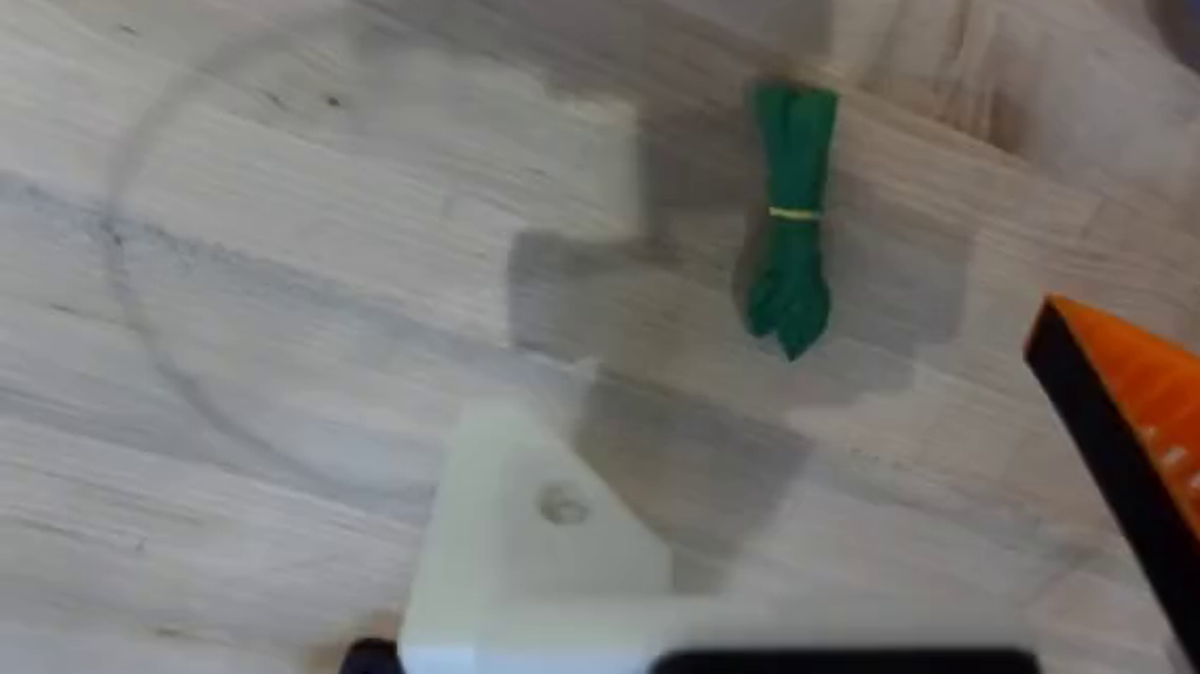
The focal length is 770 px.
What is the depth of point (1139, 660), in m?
0.366
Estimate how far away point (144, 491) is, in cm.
29.8
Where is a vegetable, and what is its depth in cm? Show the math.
Location: (789, 241)
Opposite edges: (786, 355), (794, 83)
Apparent span = sqrt((794 - 786)^2 + (355 - 83)^2) = 272 px
Actual span: about 10.6 cm
Depth = focal length * actual span / apparent span = 770 * 10.6 / 272 = 30.0 cm
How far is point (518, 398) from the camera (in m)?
0.308
